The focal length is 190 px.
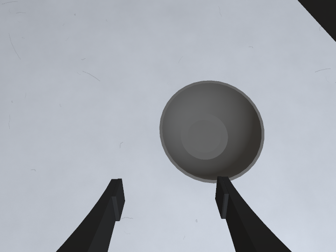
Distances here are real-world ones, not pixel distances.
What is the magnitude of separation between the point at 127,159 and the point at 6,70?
0.21 meters

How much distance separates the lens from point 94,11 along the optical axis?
0.29m

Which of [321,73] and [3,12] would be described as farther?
[3,12]

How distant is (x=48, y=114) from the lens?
0.26 m

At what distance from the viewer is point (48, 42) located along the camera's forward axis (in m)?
0.28

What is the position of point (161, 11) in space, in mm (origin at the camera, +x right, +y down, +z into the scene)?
(-10, -174, 294)

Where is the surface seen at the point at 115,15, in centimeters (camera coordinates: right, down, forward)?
(-8.0, -16.7, 29.2)

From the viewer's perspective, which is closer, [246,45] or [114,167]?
[114,167]

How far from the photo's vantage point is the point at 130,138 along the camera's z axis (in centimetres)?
24.9

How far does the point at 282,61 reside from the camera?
10.84 inches

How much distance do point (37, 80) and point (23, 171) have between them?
0.402ft

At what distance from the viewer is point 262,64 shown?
27.4 cm

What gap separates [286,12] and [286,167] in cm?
23.5

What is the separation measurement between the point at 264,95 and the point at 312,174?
0.11 m

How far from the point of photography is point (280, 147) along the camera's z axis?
248 mm

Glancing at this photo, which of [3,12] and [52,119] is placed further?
[3,12]

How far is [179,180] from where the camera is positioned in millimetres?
238
